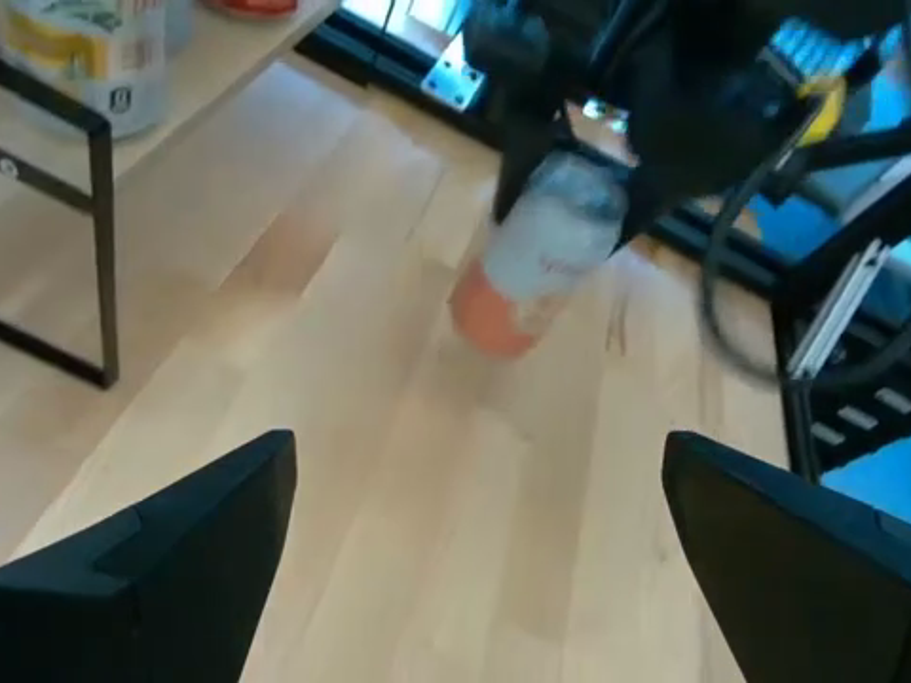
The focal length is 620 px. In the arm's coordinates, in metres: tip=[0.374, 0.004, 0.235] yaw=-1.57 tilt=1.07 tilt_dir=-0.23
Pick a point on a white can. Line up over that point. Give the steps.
White can: pixel (88, 44)
Where the gripper would land: below the picture
Error right in the picture ≈ -0.114 m
Error up in the picture ≈ 0.156 m
Picture right, in the arm's axes = (cos(yaw), sin(yaw)) = (cos(-1.57), sin(-1.57)) = (0.001, -1.000)
Picture up, in the arm's axes = (-sin(yaw), cos(yaw)) = (1.000, 0.001)
Move = error right * picture right + error up * picture up = -0.114 * (0.001, -1.000) + 0.156 * (1.000, 0.001) = (0.156, 0.114) m
New position = tip + move = (0.374, 0.004) + (0.156, 0.114) = (0.530, 0.118) m
Distance to move = sqrt(0.156^2 + 0.114^2) = 0.193 m
Lined up before the move (within 0.02 m)? 0.193 >= 0.02, so no
